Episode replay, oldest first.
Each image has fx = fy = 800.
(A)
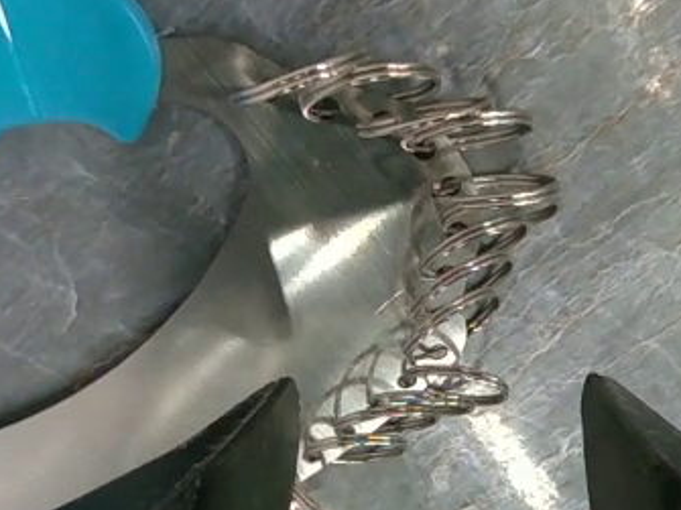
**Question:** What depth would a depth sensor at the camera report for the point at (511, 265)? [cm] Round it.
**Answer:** 16 centimeters

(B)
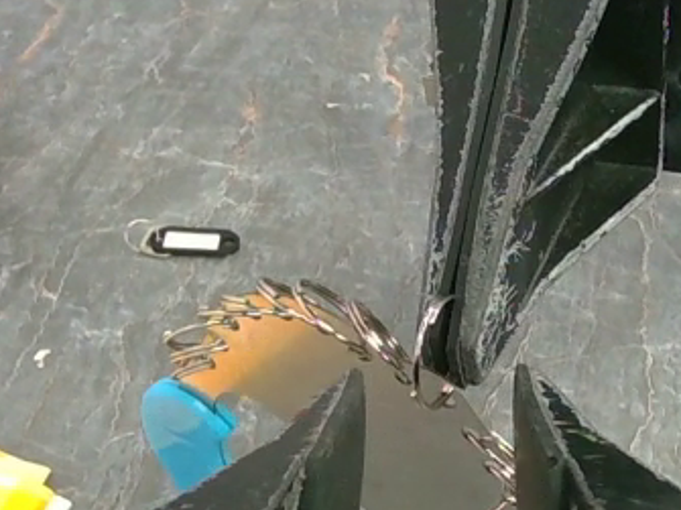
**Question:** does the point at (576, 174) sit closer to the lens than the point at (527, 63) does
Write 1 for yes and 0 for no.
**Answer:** 0

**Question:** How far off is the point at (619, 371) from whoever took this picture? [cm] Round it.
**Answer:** 40 centimeters

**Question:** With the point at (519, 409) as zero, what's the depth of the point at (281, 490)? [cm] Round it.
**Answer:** -4 centimeters

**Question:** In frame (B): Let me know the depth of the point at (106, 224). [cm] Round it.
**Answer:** 47 centimeters

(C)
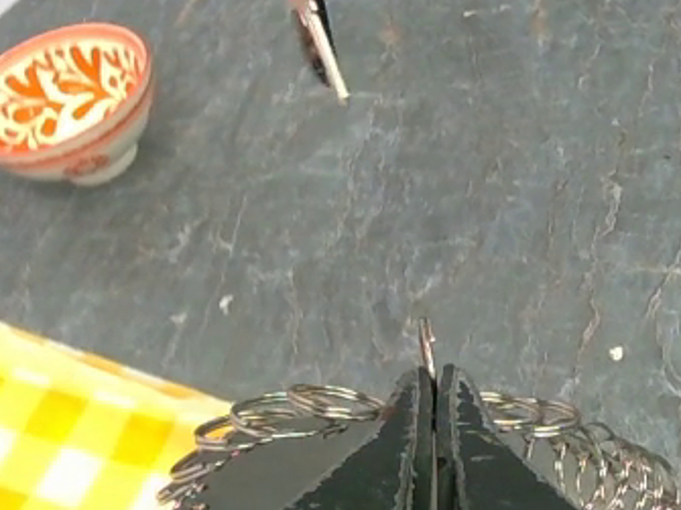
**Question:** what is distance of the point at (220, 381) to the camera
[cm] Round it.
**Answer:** 40 centimeters

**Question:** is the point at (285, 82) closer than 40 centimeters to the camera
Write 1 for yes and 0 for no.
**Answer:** 0

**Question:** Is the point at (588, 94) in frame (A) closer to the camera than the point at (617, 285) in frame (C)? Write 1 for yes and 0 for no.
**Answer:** 1

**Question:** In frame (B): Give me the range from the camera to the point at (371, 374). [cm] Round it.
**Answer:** 17 centimeters

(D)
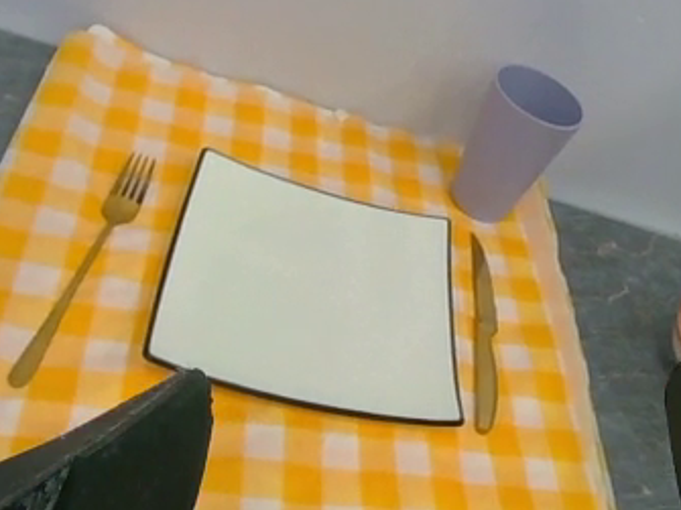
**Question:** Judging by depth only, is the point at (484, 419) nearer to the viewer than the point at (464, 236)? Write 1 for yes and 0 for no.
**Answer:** 1

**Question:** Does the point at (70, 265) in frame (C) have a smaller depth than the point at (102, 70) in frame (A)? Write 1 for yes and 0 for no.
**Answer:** 0

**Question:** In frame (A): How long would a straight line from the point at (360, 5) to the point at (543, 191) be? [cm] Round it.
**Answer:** 5 centimeters

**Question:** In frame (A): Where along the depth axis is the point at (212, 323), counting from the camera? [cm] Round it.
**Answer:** 16 centimeters

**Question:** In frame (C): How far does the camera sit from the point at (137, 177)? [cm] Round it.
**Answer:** 51 centimeters

